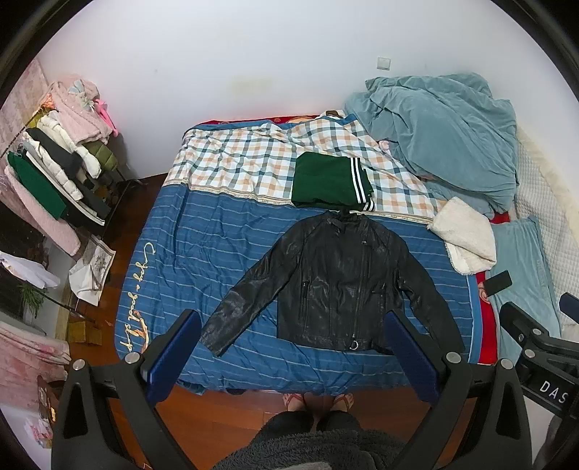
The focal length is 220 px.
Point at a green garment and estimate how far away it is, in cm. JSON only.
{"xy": [326, 182], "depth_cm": 82.4}
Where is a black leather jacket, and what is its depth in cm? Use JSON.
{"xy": [338, 270], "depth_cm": 70.9}
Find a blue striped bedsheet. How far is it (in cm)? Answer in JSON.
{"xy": [199, 240], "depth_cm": 80.2}
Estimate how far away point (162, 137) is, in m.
1.288
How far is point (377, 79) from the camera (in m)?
0.924
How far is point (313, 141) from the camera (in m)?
1.035
